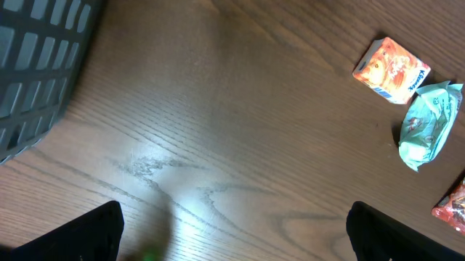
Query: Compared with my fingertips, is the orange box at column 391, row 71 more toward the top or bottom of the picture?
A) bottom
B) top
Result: B
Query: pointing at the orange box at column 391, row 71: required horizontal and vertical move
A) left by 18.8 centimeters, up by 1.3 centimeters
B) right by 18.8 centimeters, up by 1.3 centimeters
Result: B
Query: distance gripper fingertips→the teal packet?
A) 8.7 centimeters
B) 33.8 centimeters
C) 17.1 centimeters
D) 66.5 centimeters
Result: B
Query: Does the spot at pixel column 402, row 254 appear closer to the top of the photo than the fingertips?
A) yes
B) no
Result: B
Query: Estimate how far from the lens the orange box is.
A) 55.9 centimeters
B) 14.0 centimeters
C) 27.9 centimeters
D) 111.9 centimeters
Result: C
